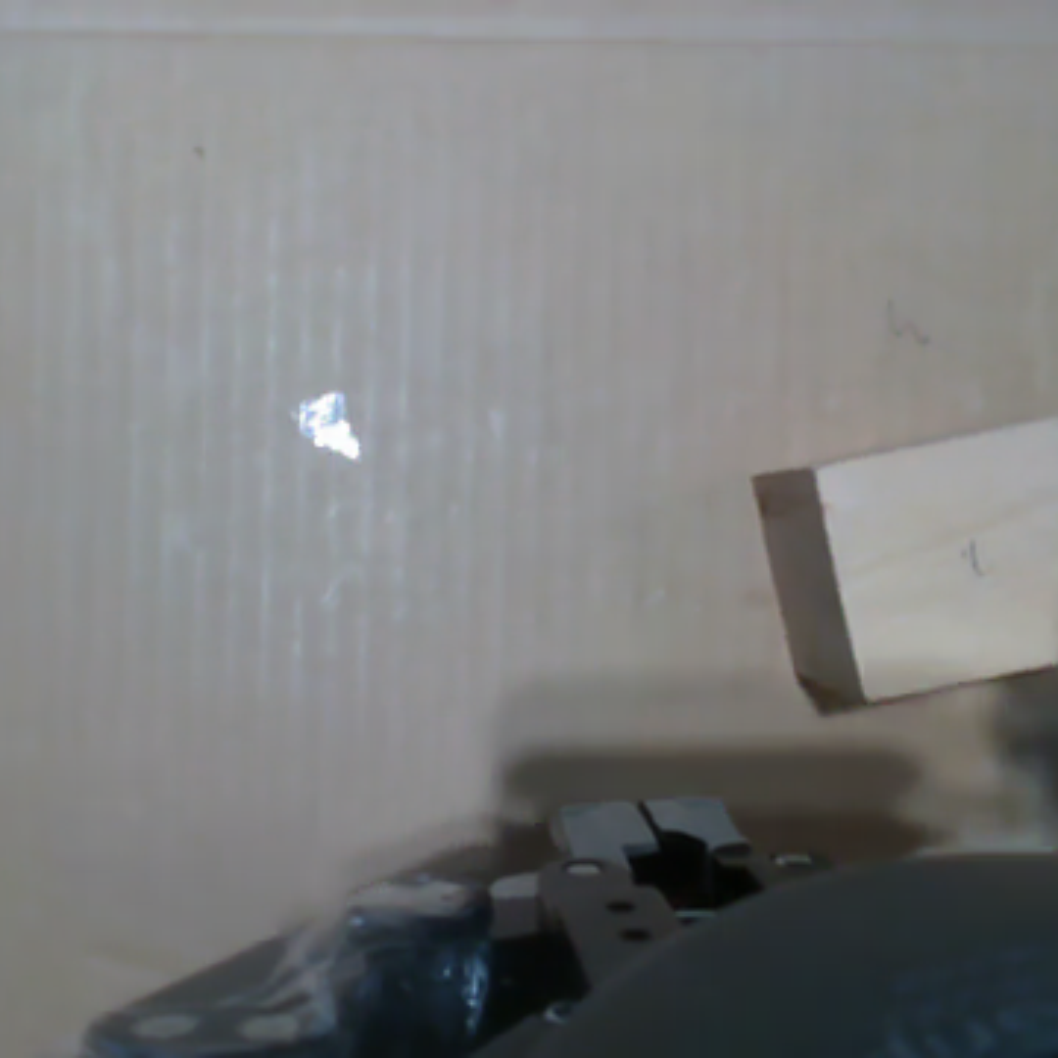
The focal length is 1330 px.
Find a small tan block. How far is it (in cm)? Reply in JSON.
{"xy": [927, 539], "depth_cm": 26.5}
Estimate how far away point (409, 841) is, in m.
0.315
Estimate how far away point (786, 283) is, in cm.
31.6
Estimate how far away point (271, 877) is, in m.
0.315
